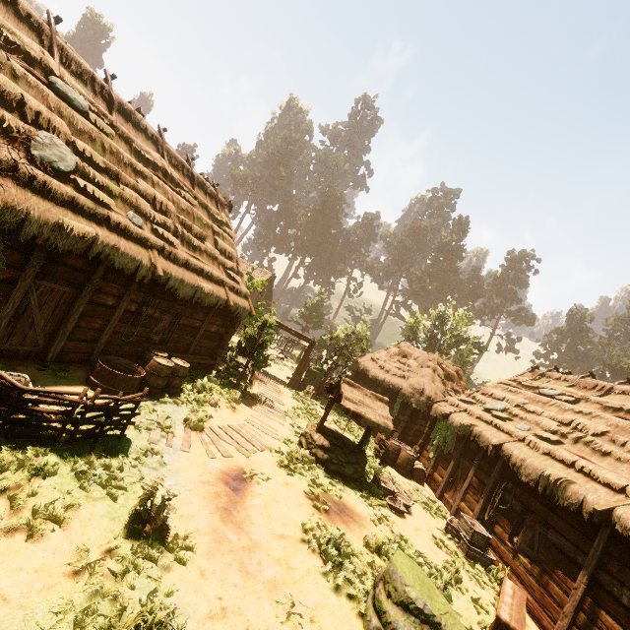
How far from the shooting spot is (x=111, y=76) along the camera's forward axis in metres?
10.1

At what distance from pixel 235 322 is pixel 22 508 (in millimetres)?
10840

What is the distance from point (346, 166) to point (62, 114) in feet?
228

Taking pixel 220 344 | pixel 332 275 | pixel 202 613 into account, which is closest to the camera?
pixel 202 613

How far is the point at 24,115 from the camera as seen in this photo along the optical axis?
6.91 meters

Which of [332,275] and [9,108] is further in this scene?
[332,275]

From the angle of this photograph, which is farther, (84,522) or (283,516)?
(283,516)

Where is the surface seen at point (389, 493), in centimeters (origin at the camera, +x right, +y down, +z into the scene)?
(255, 613, 1080)

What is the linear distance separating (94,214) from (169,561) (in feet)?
25.3

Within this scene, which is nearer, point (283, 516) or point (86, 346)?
point (283, 516)

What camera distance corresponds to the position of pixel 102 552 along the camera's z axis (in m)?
4.29

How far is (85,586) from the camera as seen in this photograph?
12.4 feet

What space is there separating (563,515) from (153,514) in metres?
10.4

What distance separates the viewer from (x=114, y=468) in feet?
19.2

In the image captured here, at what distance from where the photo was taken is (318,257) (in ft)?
205

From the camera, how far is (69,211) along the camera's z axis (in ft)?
23.6

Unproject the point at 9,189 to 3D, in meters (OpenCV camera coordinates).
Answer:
(-5.83, -2.40, 6.01)

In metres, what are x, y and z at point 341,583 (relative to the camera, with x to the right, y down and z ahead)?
(0.47, 4.78, 5.62)

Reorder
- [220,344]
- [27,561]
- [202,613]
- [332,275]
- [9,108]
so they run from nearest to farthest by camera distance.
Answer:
1. [27,561]
2. [202,613]
3. [9,108]
4. [220,344]
5. [332,275]

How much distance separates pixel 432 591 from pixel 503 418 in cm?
939

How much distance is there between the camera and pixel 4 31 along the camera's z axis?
6.93m

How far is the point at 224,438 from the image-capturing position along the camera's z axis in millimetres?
9289

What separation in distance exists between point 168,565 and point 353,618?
319cm
